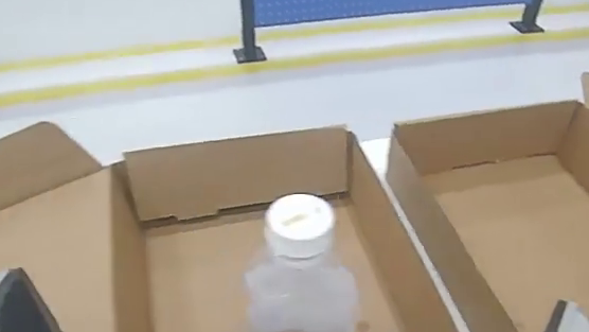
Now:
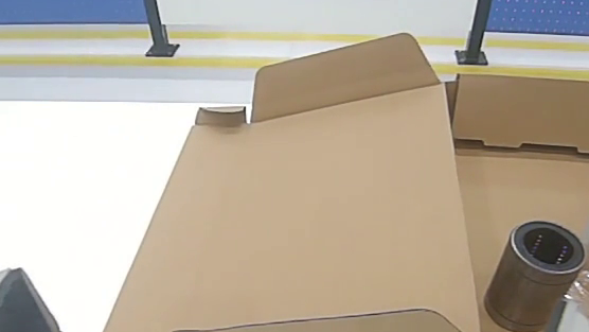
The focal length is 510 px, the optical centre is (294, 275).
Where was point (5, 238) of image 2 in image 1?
out of view
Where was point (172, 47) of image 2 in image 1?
out of view
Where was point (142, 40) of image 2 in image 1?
out of view
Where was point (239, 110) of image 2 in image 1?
out of view
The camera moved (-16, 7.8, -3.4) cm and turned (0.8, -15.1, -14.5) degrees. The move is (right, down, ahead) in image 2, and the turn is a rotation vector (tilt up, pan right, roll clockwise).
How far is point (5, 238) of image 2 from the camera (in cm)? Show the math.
Same point in image 1: out of view, so can't triangulate
Estimated depth ~ 46.1 cm
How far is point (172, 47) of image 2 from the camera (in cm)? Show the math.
Same point in image 1: out of view, so can't triangulate
Estimated depth ~ 243.5 cm
